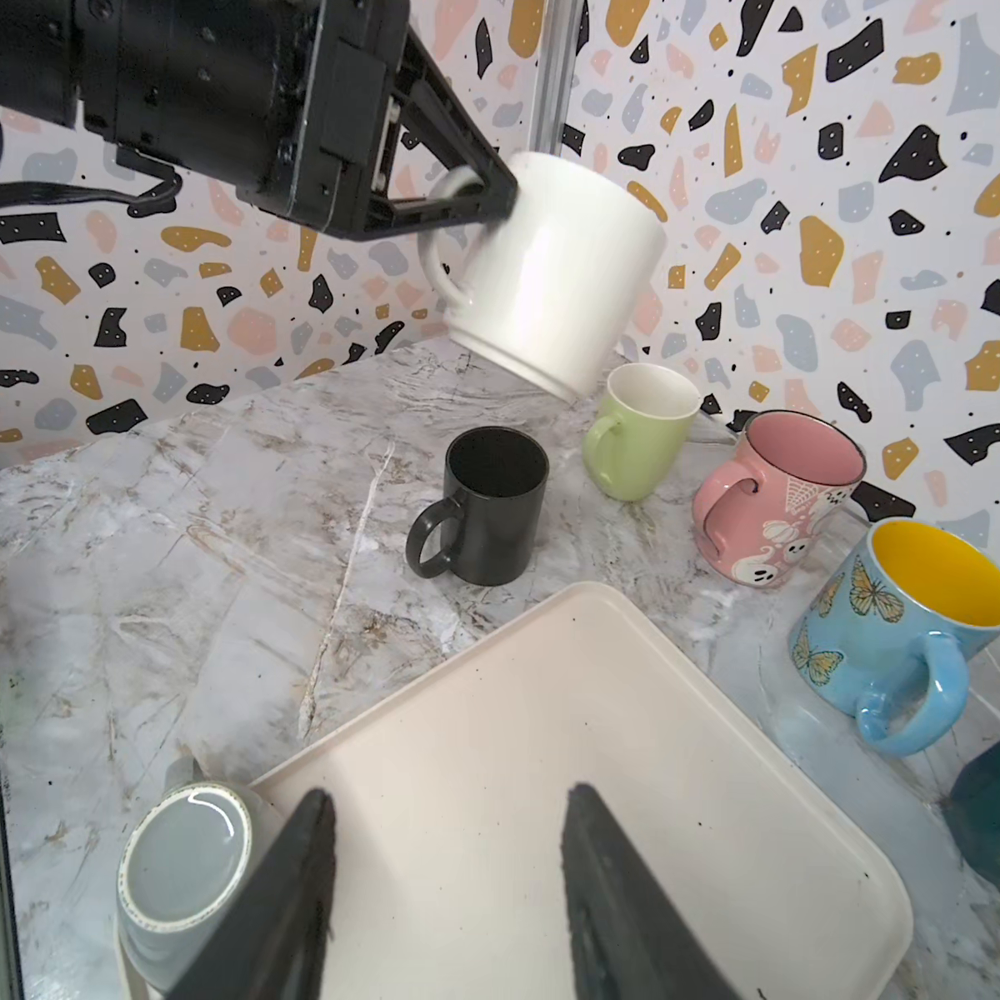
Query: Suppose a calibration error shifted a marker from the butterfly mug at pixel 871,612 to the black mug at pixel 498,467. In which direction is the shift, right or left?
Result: Left
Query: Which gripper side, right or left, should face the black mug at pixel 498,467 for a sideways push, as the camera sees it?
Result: Right
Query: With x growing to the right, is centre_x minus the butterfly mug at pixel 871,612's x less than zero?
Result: Yes
